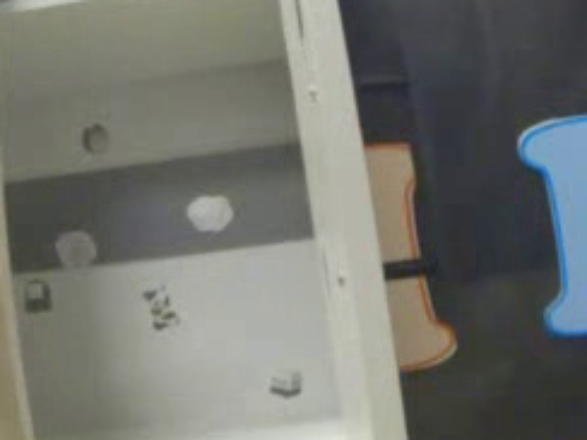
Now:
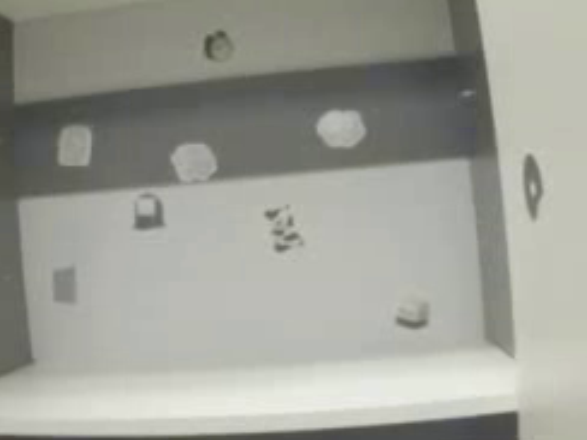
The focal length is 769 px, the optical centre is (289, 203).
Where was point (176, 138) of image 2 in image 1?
[60, 226]
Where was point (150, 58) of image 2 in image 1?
[34, 152]
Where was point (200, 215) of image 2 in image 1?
[85, 297]
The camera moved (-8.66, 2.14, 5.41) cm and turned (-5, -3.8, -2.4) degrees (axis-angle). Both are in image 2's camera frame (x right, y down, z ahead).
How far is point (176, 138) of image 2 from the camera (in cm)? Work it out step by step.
Same point in image 1: (60, 226)
Lens distortion: too large to triangulate
Estimated depth ≈ 84.5 cm
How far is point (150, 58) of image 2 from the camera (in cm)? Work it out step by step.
Same point in image 1: (34, 152)
Lens distortion: too large to triangulate
Estimated depth ≈ 84.7 cm
